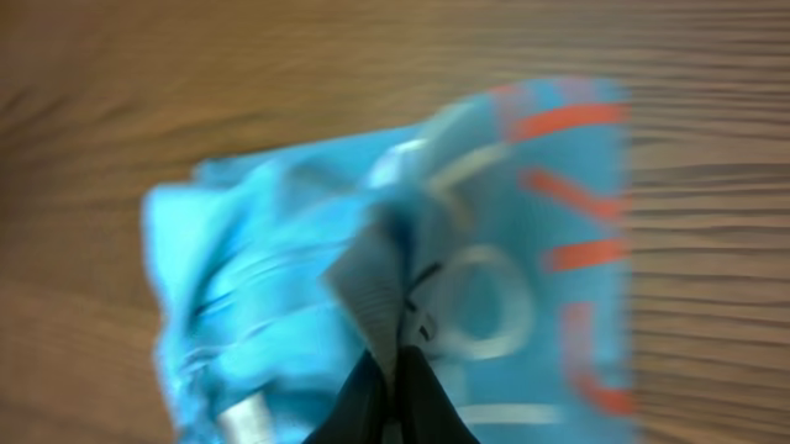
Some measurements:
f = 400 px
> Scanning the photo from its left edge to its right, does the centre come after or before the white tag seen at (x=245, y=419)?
After.
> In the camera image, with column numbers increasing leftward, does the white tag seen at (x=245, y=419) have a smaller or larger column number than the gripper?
Larger.
